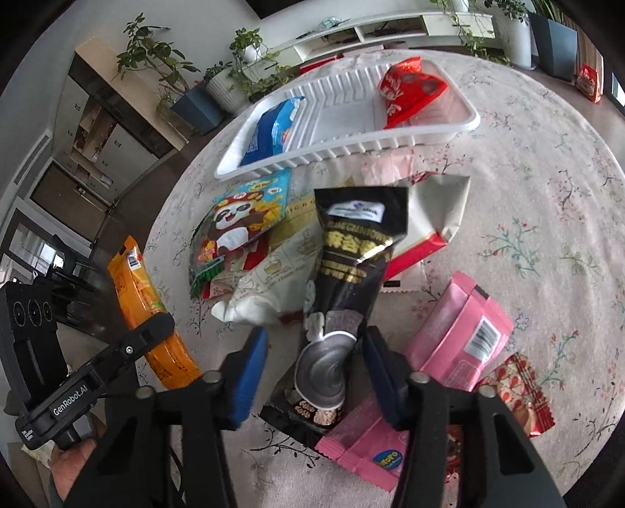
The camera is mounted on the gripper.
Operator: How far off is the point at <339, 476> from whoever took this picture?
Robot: approx. 9.6 centimeters
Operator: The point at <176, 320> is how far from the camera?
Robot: approx. 21.5 centimeters
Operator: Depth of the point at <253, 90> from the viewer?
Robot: approx. 161.4 centimeters
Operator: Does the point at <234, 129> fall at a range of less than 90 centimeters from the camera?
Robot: yep
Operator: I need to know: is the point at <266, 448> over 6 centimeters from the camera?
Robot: yep
